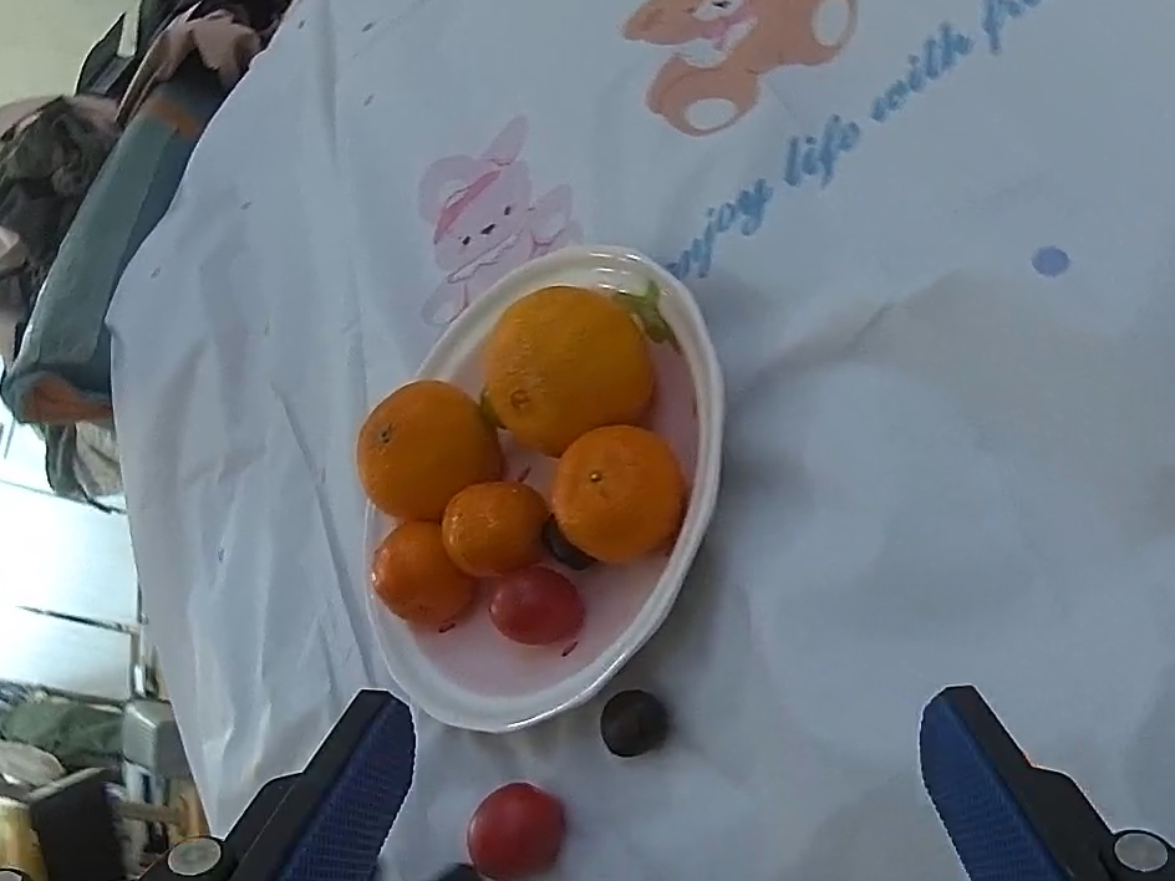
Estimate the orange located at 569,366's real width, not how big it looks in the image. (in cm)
Probably around 6 cm.

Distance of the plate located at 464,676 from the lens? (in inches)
Approximately 12 in.

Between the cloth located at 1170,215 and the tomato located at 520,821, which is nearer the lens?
Going with the cloth.

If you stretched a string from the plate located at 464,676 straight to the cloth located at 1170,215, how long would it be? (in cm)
roughly 29 cm

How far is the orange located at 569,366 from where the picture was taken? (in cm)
About 25 cm from the camera.

